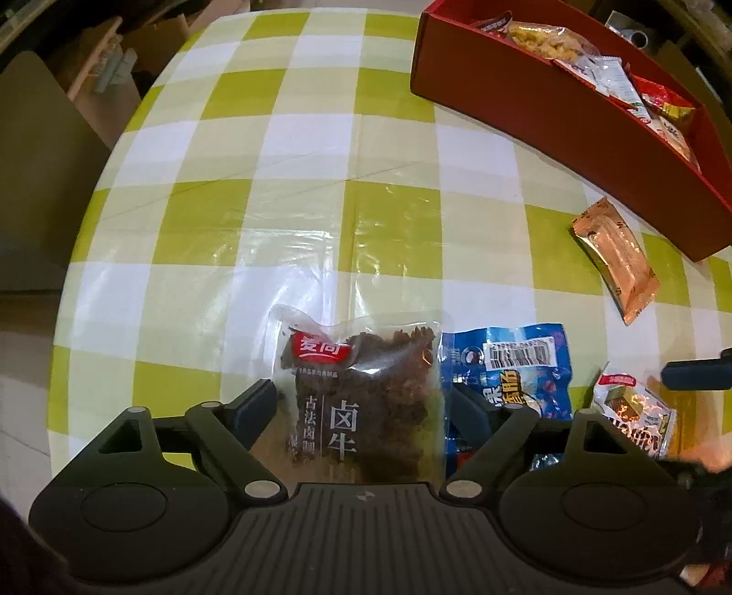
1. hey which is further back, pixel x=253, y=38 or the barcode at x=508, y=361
pixel x=253, y=38
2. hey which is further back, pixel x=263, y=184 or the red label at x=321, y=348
pixel x=263, y=184
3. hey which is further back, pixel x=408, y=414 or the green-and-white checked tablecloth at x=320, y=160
green-and-white checked tablecloth at x=320, y=160
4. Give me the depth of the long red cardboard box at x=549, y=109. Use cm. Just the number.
16.4
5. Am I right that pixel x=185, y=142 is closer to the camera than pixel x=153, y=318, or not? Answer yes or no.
no
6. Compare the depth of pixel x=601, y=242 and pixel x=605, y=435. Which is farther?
pixel x=601, y=242
